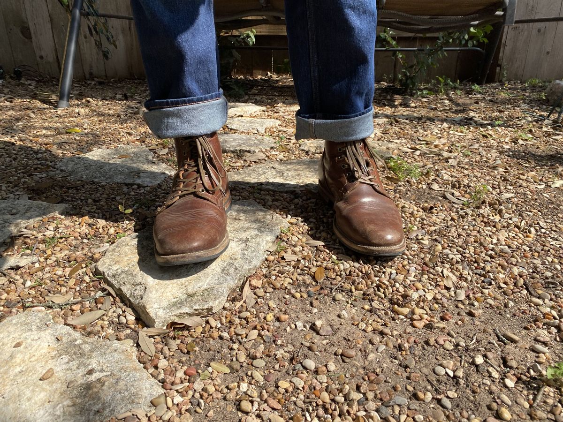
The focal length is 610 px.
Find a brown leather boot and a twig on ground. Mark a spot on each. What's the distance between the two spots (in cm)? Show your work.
Brown leather boot: pixel (194, 205), depth ≈ 95.5 cm
Twig on ground: pixel (66, 303), depth ≈ 87.4 cm
Difference in the image plane ≈ 22.2 cm
Depth difference = 95.5 − 87.4 = 8.1 cm
Straight-line distance = √(difference in the image plane² + depth difference²) = √(22.2² + 8.1²) = 23.6 cm
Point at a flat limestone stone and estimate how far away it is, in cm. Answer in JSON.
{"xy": [194, 278], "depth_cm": 89.4}
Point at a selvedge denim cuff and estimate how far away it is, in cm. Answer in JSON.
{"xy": [188, 118], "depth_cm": 95.3}
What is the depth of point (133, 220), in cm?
106.3
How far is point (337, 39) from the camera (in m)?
0.94
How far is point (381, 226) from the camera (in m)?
0.95
